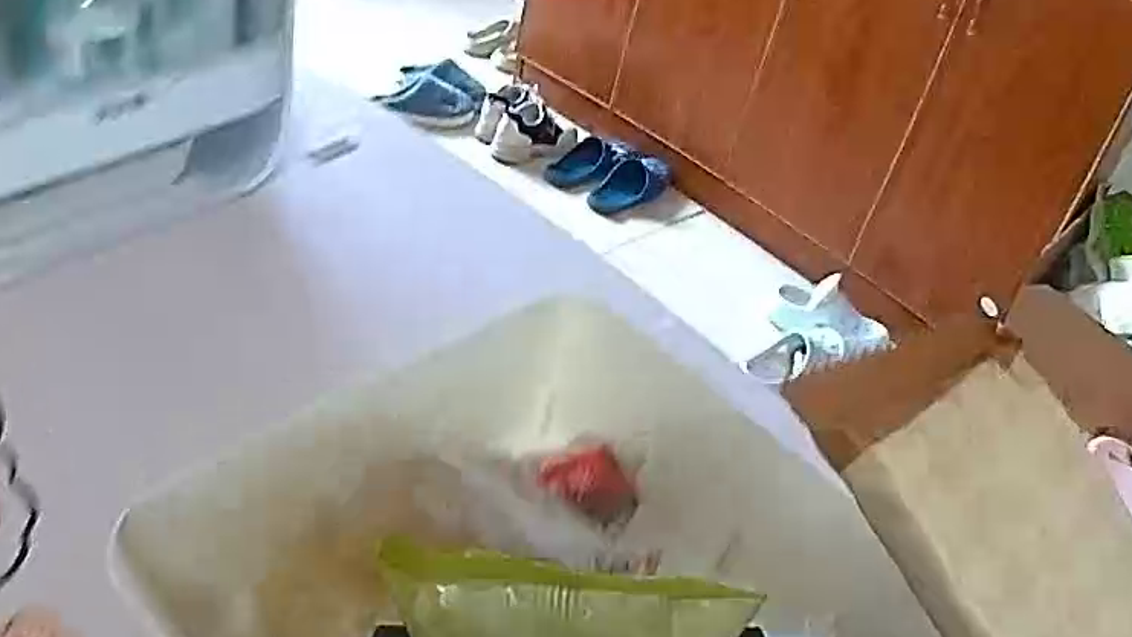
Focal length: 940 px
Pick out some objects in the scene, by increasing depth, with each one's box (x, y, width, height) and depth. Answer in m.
- blue slipper: [588, 151, 84, 66], 1.947 m
- blue slipper: [544, 134, 88, 57], 1.956 m
- blue slipper: [377, 72, 106, 56], 2.028 m

